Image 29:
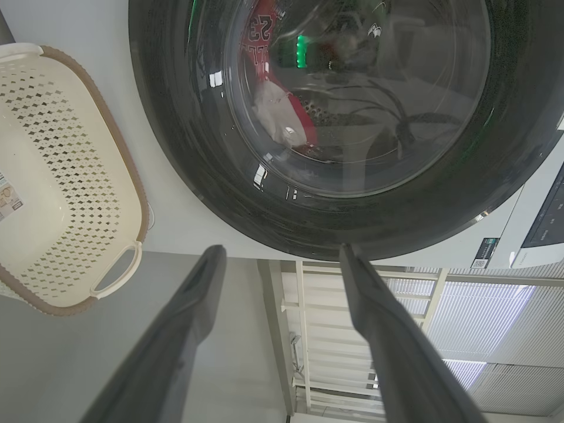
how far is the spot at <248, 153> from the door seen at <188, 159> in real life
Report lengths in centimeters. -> 7.6 centimeters
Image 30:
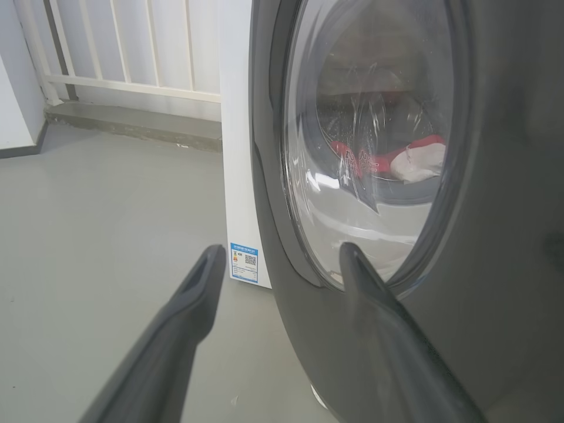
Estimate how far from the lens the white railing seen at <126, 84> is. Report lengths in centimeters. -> 129.3 centimeters
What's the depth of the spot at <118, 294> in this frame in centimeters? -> 66.2 centimeters
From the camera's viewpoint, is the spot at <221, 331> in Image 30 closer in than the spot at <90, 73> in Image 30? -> yes
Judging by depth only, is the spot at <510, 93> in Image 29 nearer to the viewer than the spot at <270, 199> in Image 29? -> yes
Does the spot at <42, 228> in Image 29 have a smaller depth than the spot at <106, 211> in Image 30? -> yes
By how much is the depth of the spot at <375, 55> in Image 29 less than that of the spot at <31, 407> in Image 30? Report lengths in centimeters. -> 10.2 centimeters
